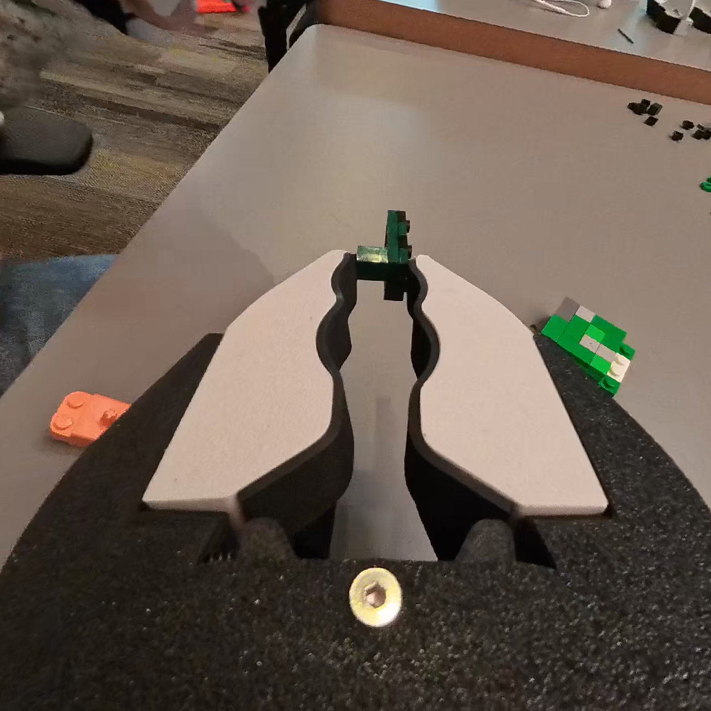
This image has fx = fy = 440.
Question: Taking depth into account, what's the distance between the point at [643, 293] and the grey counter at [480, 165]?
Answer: Approximately 13.8cm

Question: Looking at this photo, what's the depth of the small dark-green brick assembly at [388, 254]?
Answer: Approximately 13.5cm

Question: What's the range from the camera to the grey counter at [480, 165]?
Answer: Approximately 29.6cm

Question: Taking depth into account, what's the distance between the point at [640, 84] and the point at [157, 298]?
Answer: Approximately 49.6cm

